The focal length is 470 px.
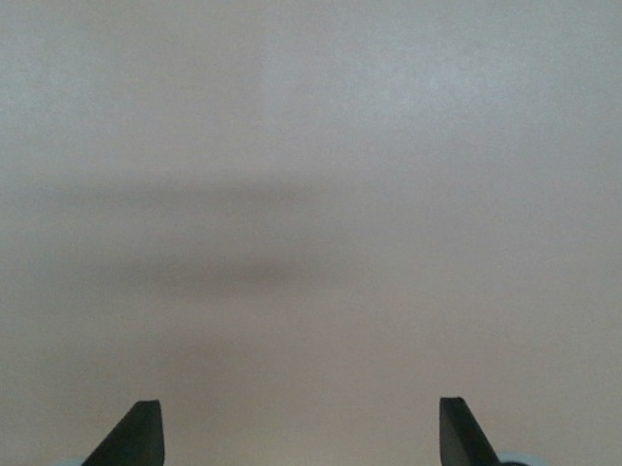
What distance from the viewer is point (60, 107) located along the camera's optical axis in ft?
1.886

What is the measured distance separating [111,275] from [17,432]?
281 mm

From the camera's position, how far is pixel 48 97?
0.573m

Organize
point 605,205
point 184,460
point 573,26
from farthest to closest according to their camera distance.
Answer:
point 184,460, point 605,205, point 573,26

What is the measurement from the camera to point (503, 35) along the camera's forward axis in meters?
0.524

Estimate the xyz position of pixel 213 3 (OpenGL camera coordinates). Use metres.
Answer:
(-0.110, 0.261, -0.538)

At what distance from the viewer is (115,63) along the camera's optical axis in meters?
0.560

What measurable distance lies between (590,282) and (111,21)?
661 mm

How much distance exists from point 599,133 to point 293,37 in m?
0.376

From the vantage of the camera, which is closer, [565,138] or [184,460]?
[565,138]

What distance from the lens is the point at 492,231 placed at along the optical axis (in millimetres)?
573

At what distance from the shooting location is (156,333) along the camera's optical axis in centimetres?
63.1

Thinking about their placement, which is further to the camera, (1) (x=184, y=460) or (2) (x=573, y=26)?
(1) (x=184, y=460)

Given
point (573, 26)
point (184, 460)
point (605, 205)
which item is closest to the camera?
point (573, 26)

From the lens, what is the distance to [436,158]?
21.99 inches

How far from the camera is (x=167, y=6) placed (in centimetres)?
54.2

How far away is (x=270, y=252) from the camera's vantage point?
23.49 inches

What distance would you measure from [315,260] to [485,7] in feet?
1.161

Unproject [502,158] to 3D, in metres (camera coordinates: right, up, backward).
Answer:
(0.229, 0.089, -0.553)

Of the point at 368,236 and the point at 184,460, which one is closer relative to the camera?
the point at 368,236

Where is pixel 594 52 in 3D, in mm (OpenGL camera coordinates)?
(325, 207, -520)

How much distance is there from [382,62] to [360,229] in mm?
198

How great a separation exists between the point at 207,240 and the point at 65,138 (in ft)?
0.689
